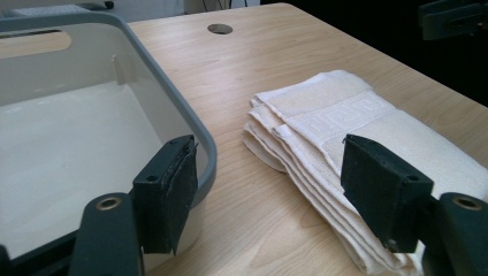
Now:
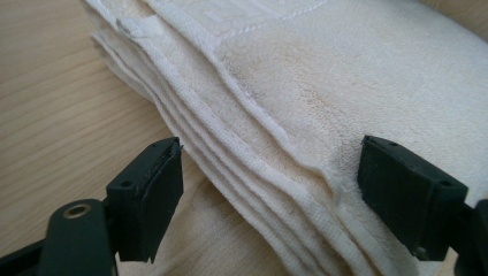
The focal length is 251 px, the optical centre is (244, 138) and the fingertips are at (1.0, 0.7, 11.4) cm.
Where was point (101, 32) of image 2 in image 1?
[254, 129]
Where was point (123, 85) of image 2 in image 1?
[252, 155]
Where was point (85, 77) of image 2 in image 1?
[232, 148]
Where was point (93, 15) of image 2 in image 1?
[252, 120]
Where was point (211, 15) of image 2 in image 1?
[315, 127]
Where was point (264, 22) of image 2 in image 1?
[340, 132]
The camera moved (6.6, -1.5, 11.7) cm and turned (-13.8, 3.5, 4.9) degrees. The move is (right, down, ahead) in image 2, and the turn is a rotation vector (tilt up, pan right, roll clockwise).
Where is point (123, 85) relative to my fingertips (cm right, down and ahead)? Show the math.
In image 1: (252, 155)
Lens distortion: small
With the camera's turn undone = (252, 155) rotated by (13.8, -3.5, -4.9) degrees = (235, 94)
Parallax in x = 235 - 123 = 112 px
Pixels from centre = 235 - 244 = -9 px
Depth = (focal length × move right - pixels from centre × move ahead) / parallax = (251 × 6.6 - (-9) × 11.7) / 112 = (1656.6 - (-105.3)) / 112 = 1761.9 / 112 = 15.7 cm
Right of the camera = (x - centre x) × depth / focal length = (123 - 244) × 15.7 / 251 = -7.6 cm
Down from the camera = (y - centre y) × depth / focal length = (85 - 138) × 15.7 / 251 = -3.3 cm
From the fingertips = (right, down, depth) - fingertips = (-7.6, -3.3, 15.7) - (1.0, 0.7, 11.4) = (-8.6, -4.0, 4.3) cm
Would the fingertips close on that exact spot? no
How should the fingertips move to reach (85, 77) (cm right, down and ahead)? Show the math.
In image 1: (232, 148)
Lens distortion: small
With the camera's turn undone = (232, 148) rotated by (13.8, -3.5, -4.9) degrees = (214, 89)
Parallax in x = 214 - 85 = 129 px
Pixels from centre = 214 - 244 = -30 px
Depth = (focal length × move right - pixels from centre × move ahead) / parallax = (251 × 6.6 - (-30) × 11.7) / 129 = (1656.6 - (-351)) / 129 = 2007.6 / 129 = 15.6 cm
Right of the camera = (x - centre x) × depth / focal length = (85 - 244) × 15.6 / 251 = -9.9 cm
Down from the camera = (y - centre y) × depth / focal length = (77 - 138) × 15.6 / 251 = -3.8 cm
From the fingertips = (right, down, depth) - fingertips = (-9.9, -3.8, 15.6) - (1.0, 0.7, 11.4) = (-10.9, -4.5, 4.2) cm
Would the fingertips close on that exact spot? no
